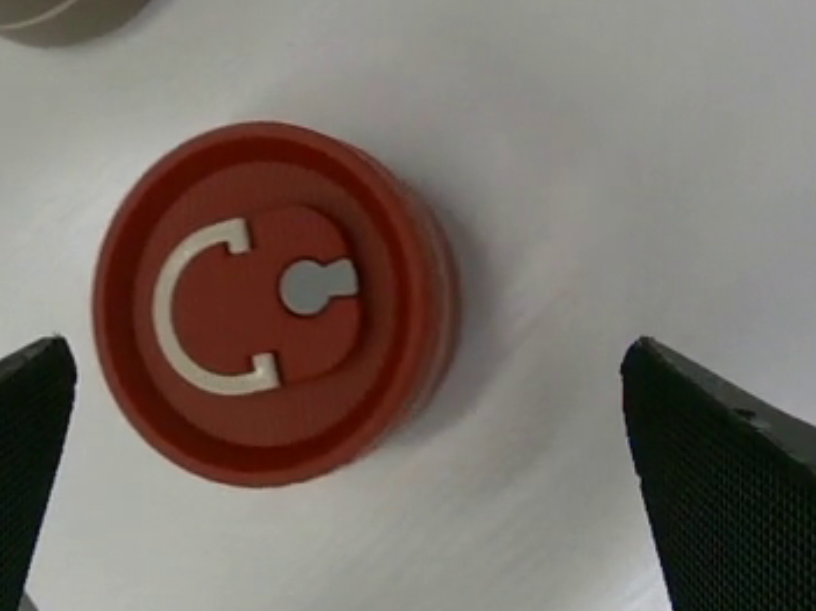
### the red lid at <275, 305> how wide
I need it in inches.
4.5 in.

